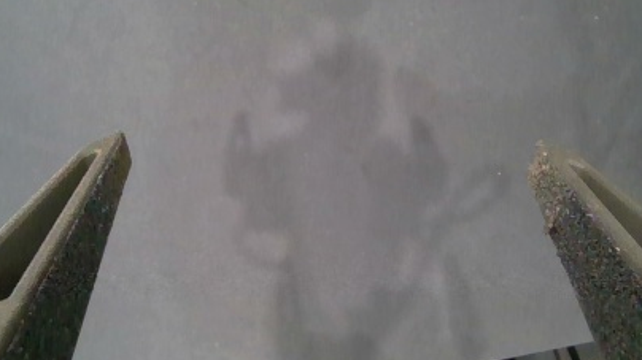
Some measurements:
Which one is deeper in the image, pixel x=278, y=289 or pixel x=382, y=16?
pixel x=278, y=289

Which one is deeper in the image, pixel x=229, y=330 or pixel x=83, y=21?
pixel x=229, y=330

Tell me the distance from the viewpoint to pixel x=275, y=160.
around 32.3 cm

Determine the distance from pixel x=83, y=21 to pixel x=369, y=67.
around 17.5 cm

What's the z-distance of pixel x=369, y=67 from the camera?
around 30.8 cm

What distance is pixel x=45, y=121 from the camera at?
around 31.6 cm

